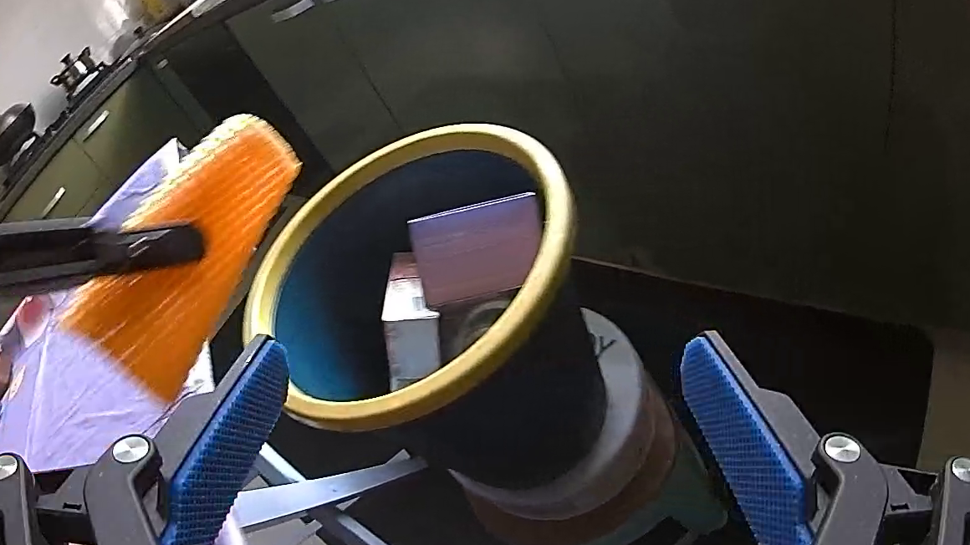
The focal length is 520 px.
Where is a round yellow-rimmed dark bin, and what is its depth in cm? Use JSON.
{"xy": [513, 410], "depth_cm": 32.6}
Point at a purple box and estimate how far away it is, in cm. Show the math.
Position in the image: (476, 251)
Edges: (470, 206), (492, 294)
Size in pixels = sqrt((492 - 470)^2 + (294 - 206)^2) = 91 px
Physical size ≈ 5.5 cm
Depth = focal length * physical size / size in pixels = 520 * 5.5 / 91 = 31.4 cm
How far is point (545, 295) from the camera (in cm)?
24.8
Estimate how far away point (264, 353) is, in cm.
9.9
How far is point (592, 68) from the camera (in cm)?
63.1
